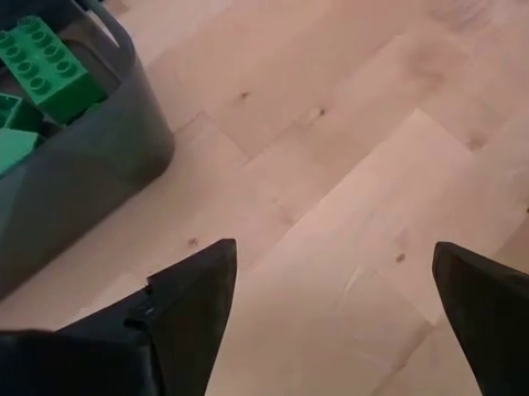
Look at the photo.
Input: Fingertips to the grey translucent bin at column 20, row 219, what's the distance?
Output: Something like 13.9 centimeters.
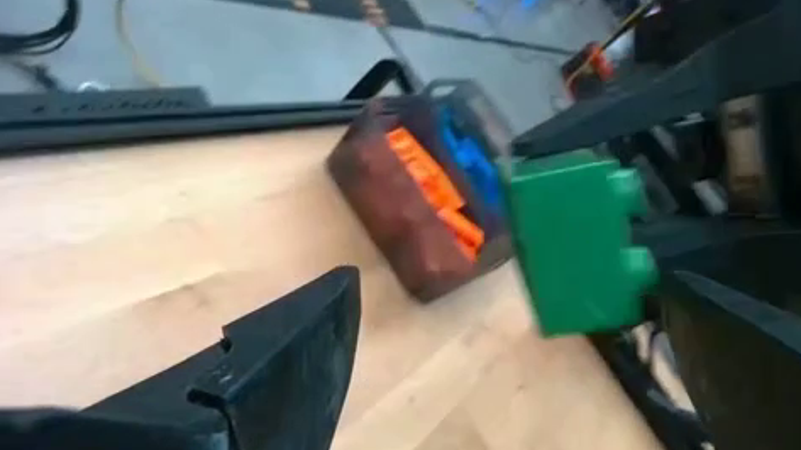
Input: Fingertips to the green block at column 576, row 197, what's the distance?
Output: Something like 2.4 centimeters.
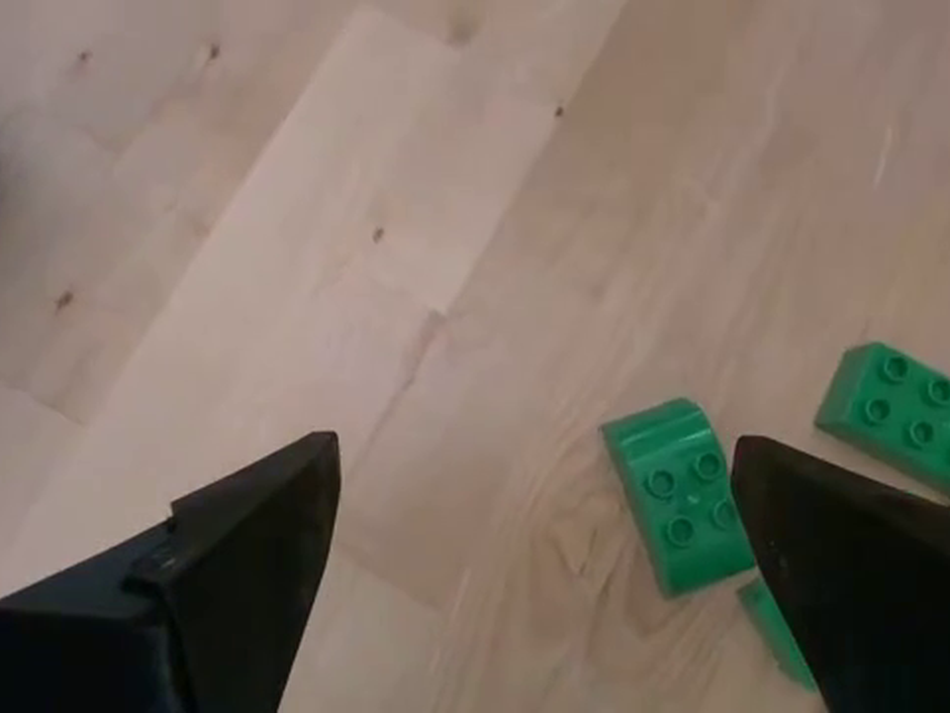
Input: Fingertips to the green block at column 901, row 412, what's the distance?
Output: Something like 17.0 centimeters.
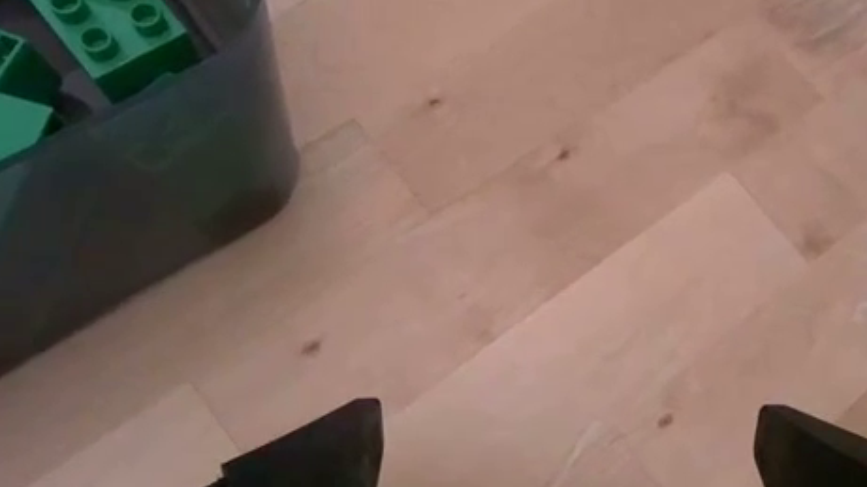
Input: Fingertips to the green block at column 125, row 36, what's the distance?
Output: Something like 18.8 centimeters.
